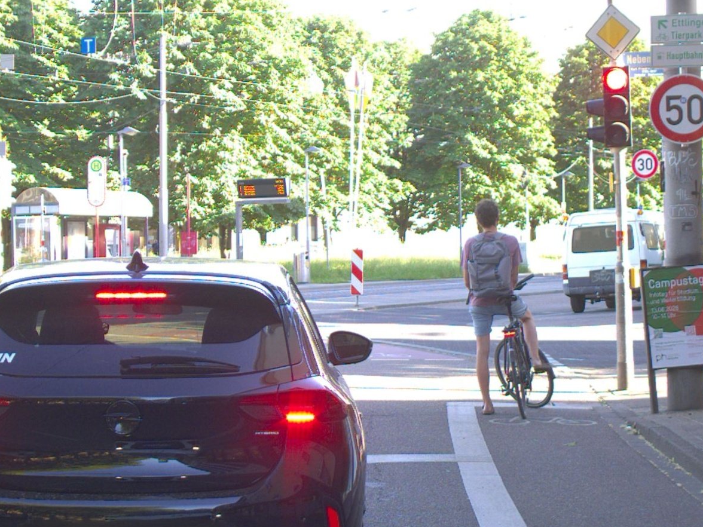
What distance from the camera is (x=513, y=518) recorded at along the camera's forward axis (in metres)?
11.3

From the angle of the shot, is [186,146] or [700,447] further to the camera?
[186,146]

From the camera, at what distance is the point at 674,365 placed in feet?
82.4

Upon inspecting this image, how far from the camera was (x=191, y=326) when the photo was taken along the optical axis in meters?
7.32

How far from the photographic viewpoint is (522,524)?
11.0m

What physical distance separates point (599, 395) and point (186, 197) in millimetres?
56599

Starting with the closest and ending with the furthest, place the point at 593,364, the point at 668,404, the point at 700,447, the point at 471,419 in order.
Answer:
the point at 700,447, the point at 471,419, the point at 668,404, the point at 593,364

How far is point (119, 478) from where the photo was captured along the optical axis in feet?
22.8

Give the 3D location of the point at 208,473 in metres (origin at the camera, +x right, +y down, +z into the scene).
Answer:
(-0.48, 0.71, 6.90)

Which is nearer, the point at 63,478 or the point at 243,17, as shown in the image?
the point at 63,478

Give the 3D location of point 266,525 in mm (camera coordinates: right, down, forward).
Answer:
(-290, 884, 6945)

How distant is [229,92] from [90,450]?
219 ft

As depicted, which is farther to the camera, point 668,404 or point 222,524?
point 668,404

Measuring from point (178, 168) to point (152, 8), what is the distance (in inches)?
255

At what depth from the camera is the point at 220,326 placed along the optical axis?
23.9ft

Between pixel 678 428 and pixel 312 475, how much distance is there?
30.6 ft

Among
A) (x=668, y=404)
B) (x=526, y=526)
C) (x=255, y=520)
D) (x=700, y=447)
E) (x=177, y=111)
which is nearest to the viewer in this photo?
(x=255, y=520)

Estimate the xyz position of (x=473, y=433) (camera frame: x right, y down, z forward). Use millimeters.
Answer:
(971, 1344, 16348)

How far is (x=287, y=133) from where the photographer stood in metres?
77.1

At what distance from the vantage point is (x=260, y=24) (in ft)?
245

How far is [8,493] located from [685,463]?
8.04m

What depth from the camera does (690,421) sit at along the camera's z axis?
1668cm

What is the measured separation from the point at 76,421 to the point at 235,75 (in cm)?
6773
